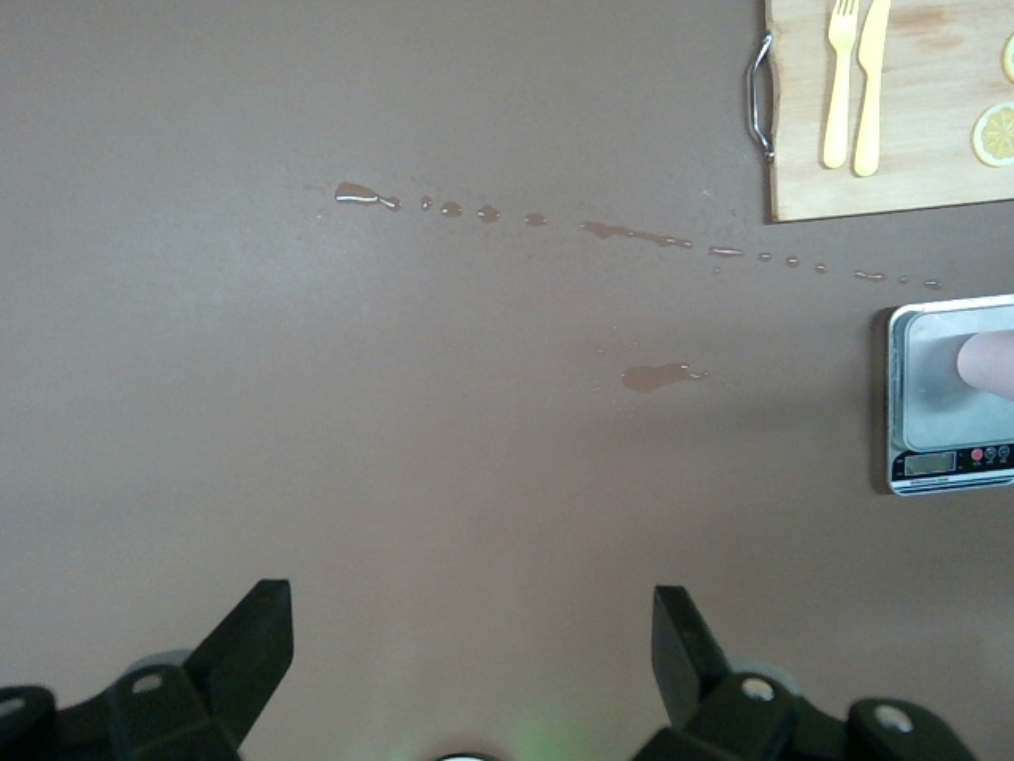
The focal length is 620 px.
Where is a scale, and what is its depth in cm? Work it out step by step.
Pixel: (948, 427)
Edge pixels: (950, 302), (950, 490)
Size in pixels = 490 - 302 = 188 px
Physical size ≈ 20.2 cm
Distance from the camera = focal length · physical size / size in pixels = 620 · 20.2 / 188 = 66.6 cm
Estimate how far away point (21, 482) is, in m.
0.638
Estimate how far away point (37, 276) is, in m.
0.602
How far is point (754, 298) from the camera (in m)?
0.628
